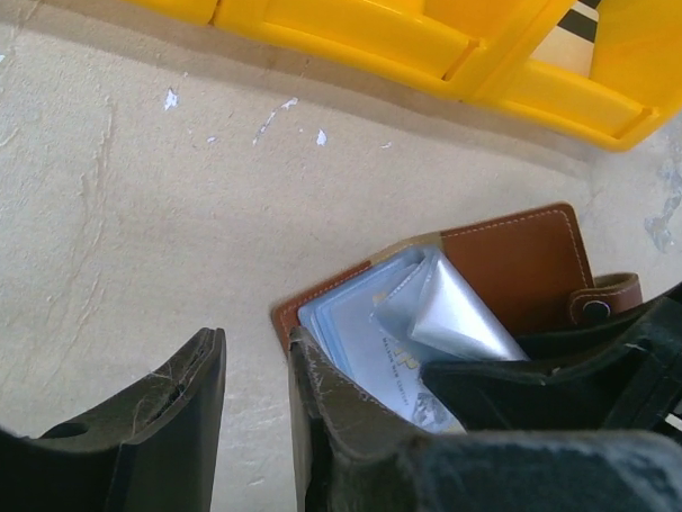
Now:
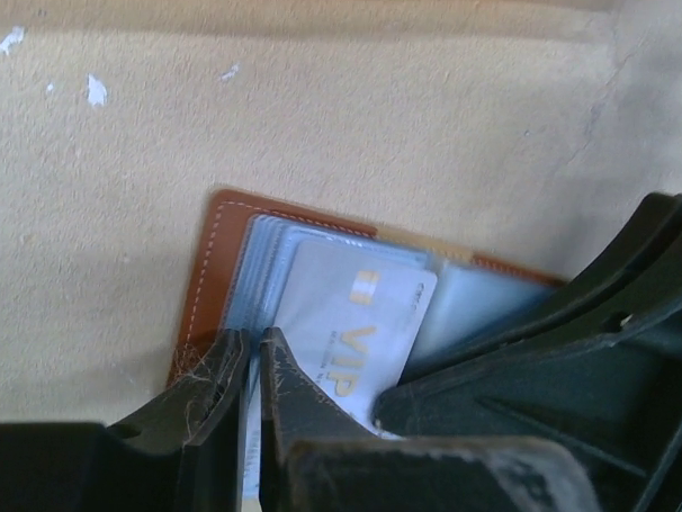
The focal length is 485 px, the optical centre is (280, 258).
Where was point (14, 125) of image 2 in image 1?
[279, 145]
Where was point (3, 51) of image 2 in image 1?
[286, 107]
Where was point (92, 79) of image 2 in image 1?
[321, 131]
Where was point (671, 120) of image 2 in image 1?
[626, 239]
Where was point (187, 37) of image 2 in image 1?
[370, 122]
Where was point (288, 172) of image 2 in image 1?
[405, 209]
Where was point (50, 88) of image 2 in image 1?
[300, 130]
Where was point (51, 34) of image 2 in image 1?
[309, 105]
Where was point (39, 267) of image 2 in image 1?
[267, 227]
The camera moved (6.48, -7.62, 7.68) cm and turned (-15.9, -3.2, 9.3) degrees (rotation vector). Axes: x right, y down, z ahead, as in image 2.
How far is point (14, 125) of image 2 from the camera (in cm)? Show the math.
Same point in image 1: (279, 145)
Lens distortion: small
Without the rotation = (279, 145) rotated by (15.9, 3.2, -9.3) degrees = (275, -11)
Disparity in x = 275 - 14 = 261 px
Pixels from centre = 275 - 280 = -5 px
Depth = (focal length * move right - pixels from centre * move ahead) / disparity = (485 * 6.48 - (-5) * 7.68) / 261 = (3142.8 - (-38.4)) / 261 = 3181.2 / 261 = 12.2 cm
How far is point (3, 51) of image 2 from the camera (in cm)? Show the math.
Same point in image 1: (286, 107)
Lens distortion: small
Without the rotation = (286, 107) rotated by (15.9, 3.2, -9.3) degrees = (276, -60)
Disparity in x = 276 - 3 = 273 px
Pixels from centre = 276 - 280 = -4 px
Depth = (focal length * move right - pixels from centre * move ahead) / disparity = (485 * 6.48 - (-4) * 7.68) / 273 = (3142.8 - (-30.72)) / 273 = 3173.52 / 273 = 11.6 cm
